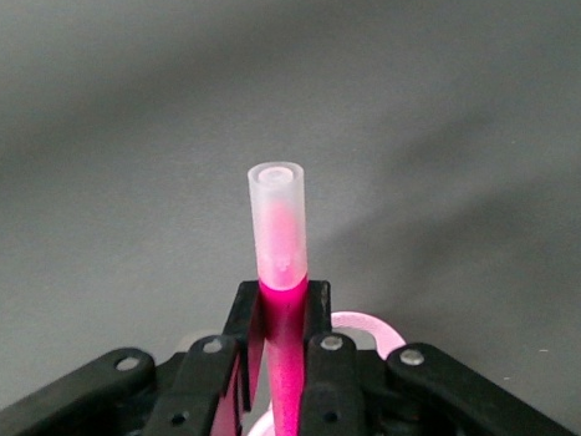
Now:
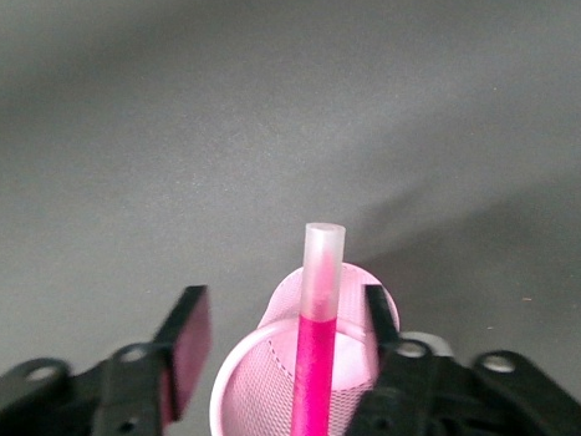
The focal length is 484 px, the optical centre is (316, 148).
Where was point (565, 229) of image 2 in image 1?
[578, 280]
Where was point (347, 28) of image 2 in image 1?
[364, 78]
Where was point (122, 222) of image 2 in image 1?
[137, 267]
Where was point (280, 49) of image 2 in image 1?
[297, 98]
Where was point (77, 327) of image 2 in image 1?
hidden
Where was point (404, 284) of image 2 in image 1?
[418, 332]
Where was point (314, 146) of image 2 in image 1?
[329, 195]
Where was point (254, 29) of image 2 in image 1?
[271, 78]
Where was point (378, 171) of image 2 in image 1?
[393, 220]
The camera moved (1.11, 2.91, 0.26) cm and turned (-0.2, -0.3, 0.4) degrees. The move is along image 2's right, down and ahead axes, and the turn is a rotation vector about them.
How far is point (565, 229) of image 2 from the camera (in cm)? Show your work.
Match in image 1: (578, 280)
Lens distortion: small
Without the rotation = (578, 280) rotated by (0.2, 0.3, -0.4) degrees = (582, 277)
Disparity in y = 277 - 229 = 48 px
Pixels from centre = 277 - 148 = 129 px
Depth = (focal length · move down - pixels from centre · move ahead) / disparity = (484 · 2.91 - 129 · 0.26) / 48 = (1408.44 - 33.54) / 48 = 1374.9 / 48 = 28.6 cm
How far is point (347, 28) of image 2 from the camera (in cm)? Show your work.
Match in image 1: (364, 78)
Lens distortion: small
Without the rotation = (364, 78) rotated by (0.2, 0.3, -0.4) degrees = (366, 76)
Disparity in y = 76 - 28 = 48 px
Pixels from centre = 76 - 148 = -72 px
Depth = (focal length · move down - pixels from centre · move ahead) / disparity = (484 · 2.91 - (-72) · 0.26) / 48 = (1408.44 - (-18.72)) / 48 = 1427.16 / 48 = 29.7 cm
